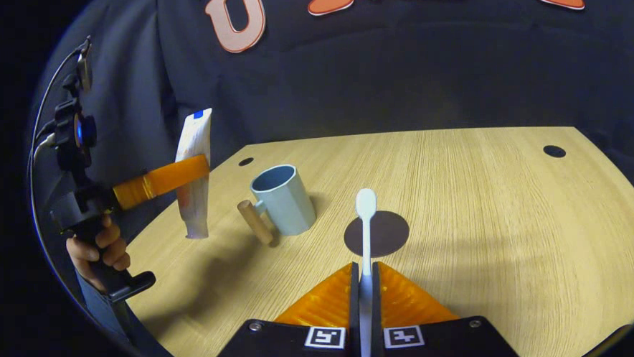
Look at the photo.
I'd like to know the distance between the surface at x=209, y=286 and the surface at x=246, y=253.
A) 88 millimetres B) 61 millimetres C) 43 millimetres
A) 88 millimetres
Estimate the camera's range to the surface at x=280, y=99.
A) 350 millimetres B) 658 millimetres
B) 658 millimetres
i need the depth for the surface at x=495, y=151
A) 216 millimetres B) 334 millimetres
B) 334 millimetres
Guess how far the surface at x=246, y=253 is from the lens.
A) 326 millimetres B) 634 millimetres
A) 326 millimetres
